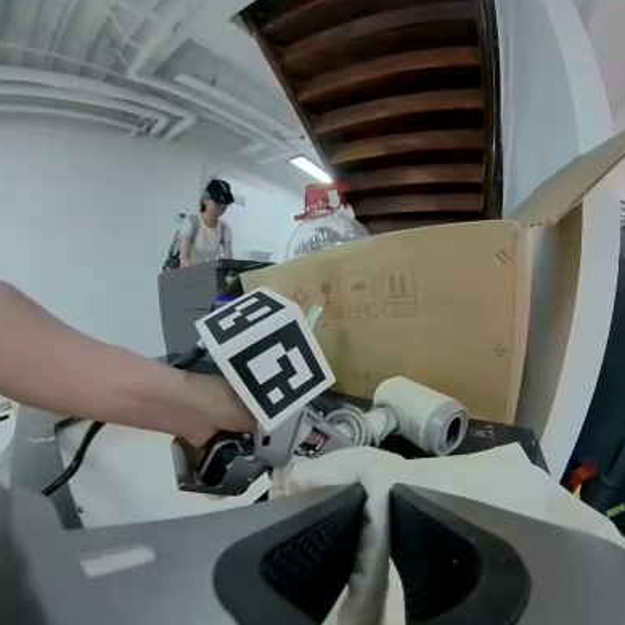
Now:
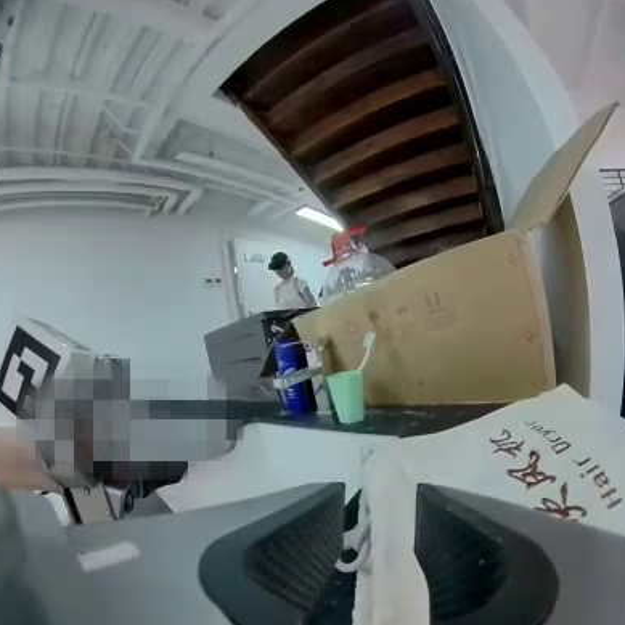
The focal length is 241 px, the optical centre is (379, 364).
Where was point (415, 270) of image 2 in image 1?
[383, 242]
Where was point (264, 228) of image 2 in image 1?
[252, 170]
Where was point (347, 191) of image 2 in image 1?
[348, 150]
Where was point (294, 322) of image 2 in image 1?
[243, 276]
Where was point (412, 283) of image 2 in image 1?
[377, 257]
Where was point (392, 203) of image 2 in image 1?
[393, 173]
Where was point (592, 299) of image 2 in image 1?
[575, 322]
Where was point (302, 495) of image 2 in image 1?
on the gripper
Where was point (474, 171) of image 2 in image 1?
[486, 161]
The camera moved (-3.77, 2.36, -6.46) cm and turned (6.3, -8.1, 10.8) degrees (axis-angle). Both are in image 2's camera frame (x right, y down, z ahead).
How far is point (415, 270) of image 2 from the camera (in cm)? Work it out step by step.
Match in image 1: (383, 242)
Lens distortion: too large to triangulate
Depth by eye: about 38.7 cm
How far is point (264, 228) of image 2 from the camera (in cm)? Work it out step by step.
Match in image 1: (252, 170)
Lens distortion: too large to triangulate
Depth by eye: about 274.5 cm
